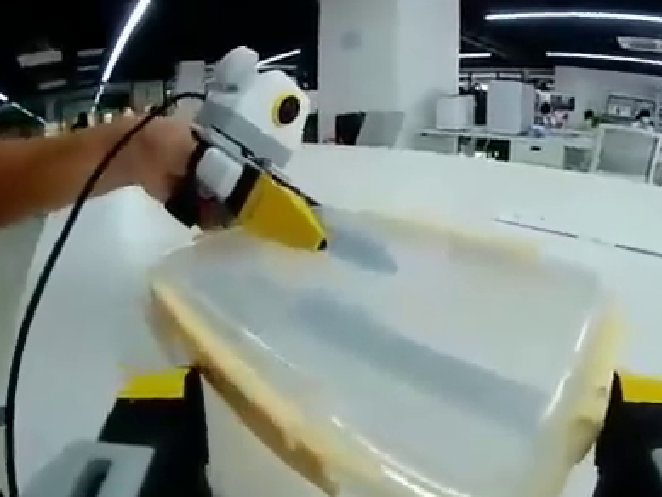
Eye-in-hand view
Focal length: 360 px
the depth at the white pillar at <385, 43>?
Roughly 2.78 m
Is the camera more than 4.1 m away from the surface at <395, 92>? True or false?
False
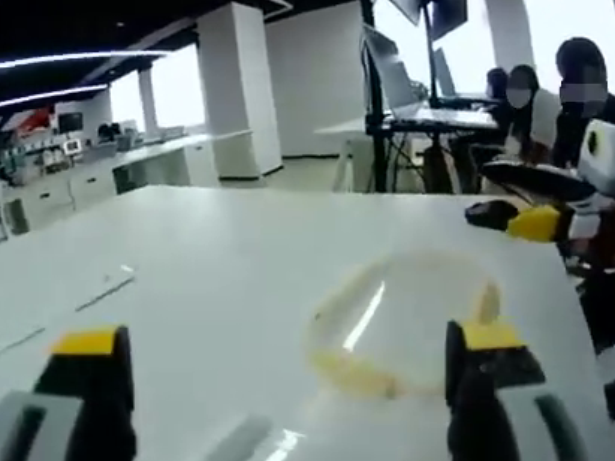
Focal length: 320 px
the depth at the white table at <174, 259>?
Roughly 0.48 m
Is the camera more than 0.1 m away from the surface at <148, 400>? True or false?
True
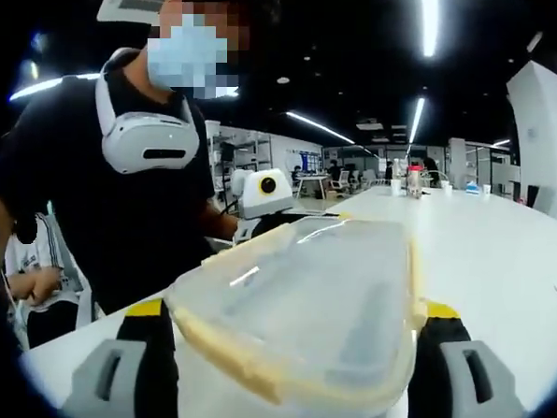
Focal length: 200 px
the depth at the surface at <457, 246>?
Roughly 0.26 m
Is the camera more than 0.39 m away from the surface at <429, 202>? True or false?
True
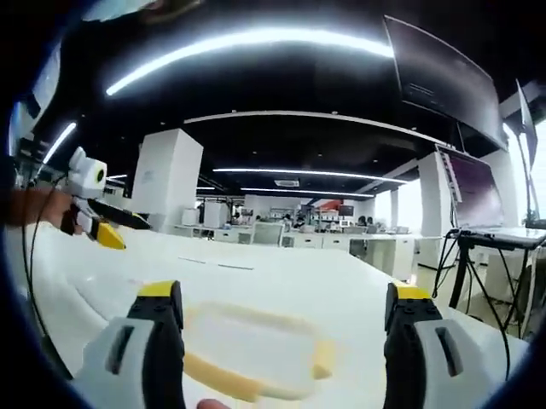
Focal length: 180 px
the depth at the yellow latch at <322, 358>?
Roughly 0.15 m
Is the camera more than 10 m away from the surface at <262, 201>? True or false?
False
